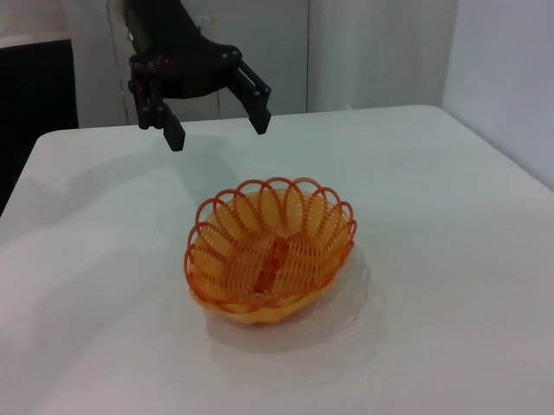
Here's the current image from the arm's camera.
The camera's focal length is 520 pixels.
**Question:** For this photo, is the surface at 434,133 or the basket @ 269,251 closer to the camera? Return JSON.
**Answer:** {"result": "basket @ 269,251"}

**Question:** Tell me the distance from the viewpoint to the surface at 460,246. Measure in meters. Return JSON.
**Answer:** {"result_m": 0.523}

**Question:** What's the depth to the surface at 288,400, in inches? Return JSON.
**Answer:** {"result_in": 14.6}

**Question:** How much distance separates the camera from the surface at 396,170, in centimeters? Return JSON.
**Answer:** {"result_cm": 66.1}

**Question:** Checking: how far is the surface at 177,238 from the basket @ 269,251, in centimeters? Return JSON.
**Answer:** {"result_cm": 10.4}

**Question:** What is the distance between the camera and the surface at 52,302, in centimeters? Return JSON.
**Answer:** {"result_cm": 45.6}

